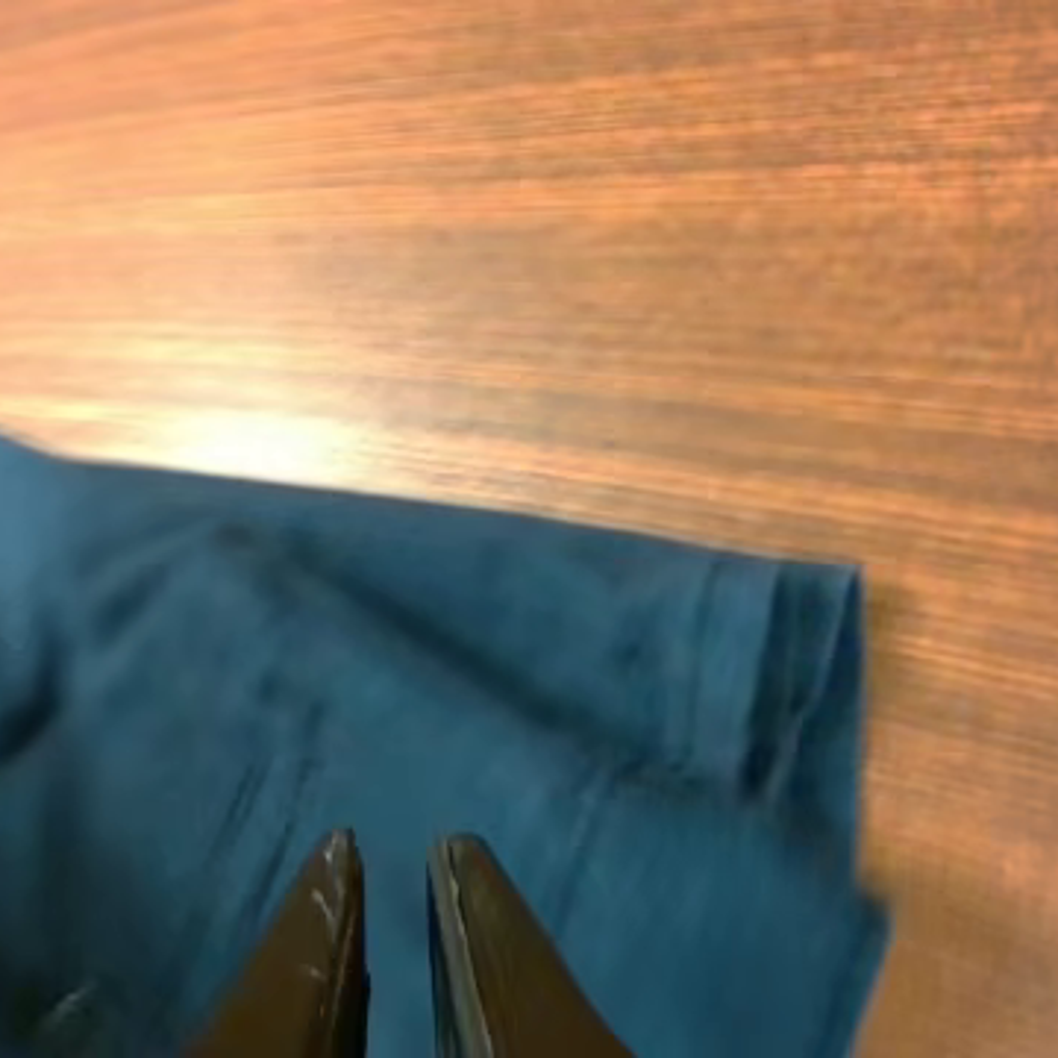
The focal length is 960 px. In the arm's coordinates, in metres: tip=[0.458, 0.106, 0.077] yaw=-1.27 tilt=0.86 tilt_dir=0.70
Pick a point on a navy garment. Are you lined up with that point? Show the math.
Navy garment: pixel (186, 671)
Where the gripper would land, going straight down: (609, 874)
Error right in the image ≈ -0.093 m
Error up in the image ≈ 0.042 m
Image right, in the arm's axes = (cos(yaw), sin(yaw)) = (cos(-1.27), sin(-1.27)) = (0.296, -0.955)
Image up, in the arm's axes = (-sin(yaw), cos(yaw)) = (0.955, 0.296)
Move = error right · image right + error up · image up = -0.093 · (0.296, -0.955) + 0.042 · (0.955, 0.296) = (0.013, 0.101) m
Target = tip + move = (0.458, 0.106) + (0.013, 0.101) = (0.471, 0.207) m
Length of the move = √(0.013² + 0.101²) = 0.102 m
Lined up (within 0.02 m)? 0.102 ≥ 0.02, so no
